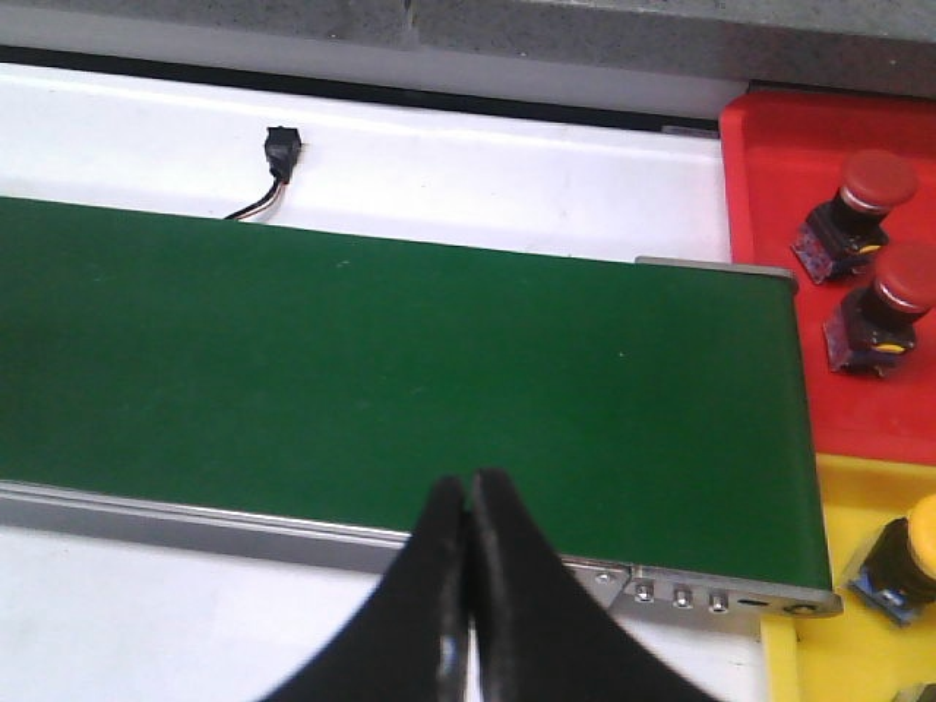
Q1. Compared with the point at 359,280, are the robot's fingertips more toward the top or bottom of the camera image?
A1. Bottom.

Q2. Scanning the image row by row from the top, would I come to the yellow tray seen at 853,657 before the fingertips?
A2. No.

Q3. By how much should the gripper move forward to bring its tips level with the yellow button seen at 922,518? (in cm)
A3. 14.5 cm.

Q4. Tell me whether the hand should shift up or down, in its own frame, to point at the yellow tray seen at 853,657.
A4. Down.

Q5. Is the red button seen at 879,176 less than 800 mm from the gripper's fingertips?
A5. Yes.

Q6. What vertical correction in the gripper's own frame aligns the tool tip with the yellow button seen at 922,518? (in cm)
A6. Down: 9.7 cm.

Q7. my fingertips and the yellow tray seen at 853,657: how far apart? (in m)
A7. 0.292 m.

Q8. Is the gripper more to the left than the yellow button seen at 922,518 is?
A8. Yes.

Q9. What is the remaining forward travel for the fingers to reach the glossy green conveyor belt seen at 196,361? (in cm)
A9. 20.2 cm.

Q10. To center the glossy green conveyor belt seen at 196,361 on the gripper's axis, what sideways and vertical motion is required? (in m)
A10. Left: 0.125 m, down: 0.055 m.

